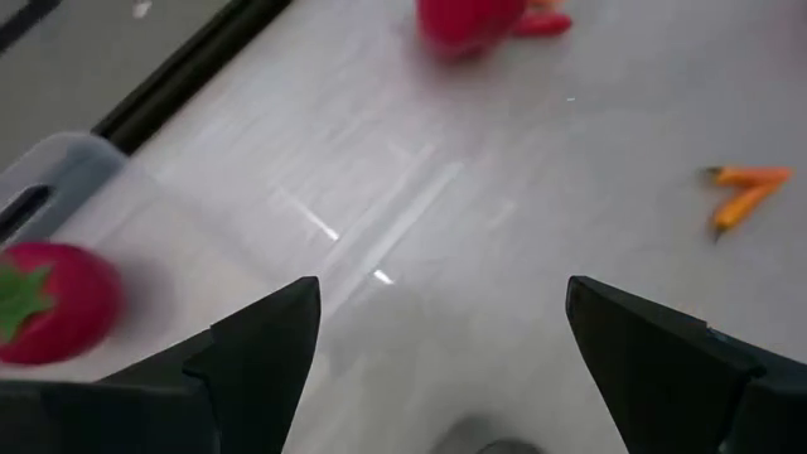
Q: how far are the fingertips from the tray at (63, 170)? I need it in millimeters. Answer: That's about 231 mm.
